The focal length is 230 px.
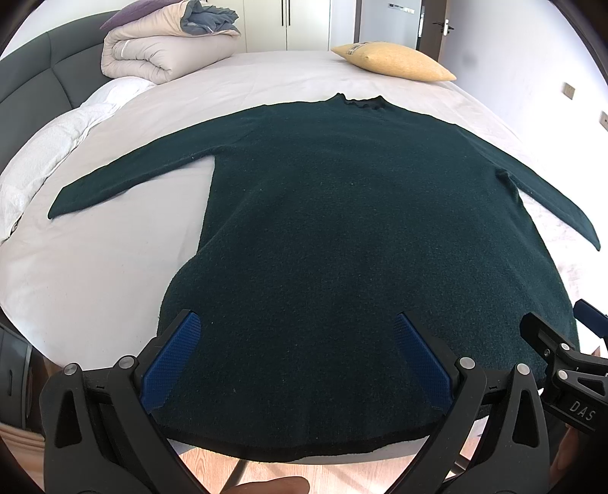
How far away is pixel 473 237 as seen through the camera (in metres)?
0.246

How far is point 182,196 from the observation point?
29.8 centimetres

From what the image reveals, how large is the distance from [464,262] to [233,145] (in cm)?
37.9

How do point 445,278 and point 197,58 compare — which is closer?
point 445,278

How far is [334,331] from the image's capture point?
0.187 meters

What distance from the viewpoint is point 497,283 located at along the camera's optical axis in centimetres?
20.5

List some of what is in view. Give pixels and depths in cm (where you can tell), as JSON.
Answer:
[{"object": "headboard", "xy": [34, 76]}, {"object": "bed", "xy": [95, 266], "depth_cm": 22.5}]

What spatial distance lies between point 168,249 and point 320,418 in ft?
0.766

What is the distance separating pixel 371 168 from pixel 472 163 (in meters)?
0.242

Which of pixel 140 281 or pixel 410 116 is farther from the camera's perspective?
pixel 410 116

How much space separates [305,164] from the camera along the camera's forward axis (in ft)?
1.052

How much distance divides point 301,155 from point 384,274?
0.216 m

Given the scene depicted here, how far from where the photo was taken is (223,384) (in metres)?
0.159

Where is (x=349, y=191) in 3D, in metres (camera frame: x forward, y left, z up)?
(0.288, -0.065, 0.070)

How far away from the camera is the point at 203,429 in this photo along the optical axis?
0.437 feet

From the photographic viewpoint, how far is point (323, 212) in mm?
265

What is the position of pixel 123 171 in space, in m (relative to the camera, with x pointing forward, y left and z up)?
(0.346, 0.336, 0.144)
